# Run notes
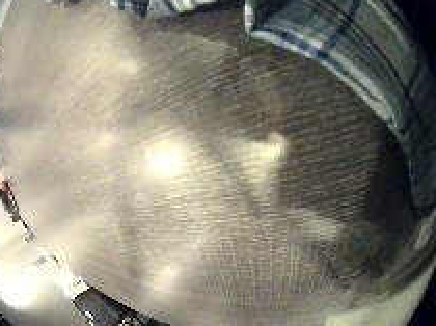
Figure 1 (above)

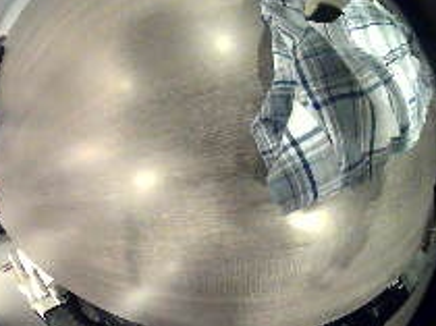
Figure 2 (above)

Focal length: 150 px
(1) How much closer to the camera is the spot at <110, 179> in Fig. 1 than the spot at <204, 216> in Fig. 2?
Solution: 46 mm.
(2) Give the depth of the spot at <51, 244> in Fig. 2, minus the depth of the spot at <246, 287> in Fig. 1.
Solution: 81 mm.
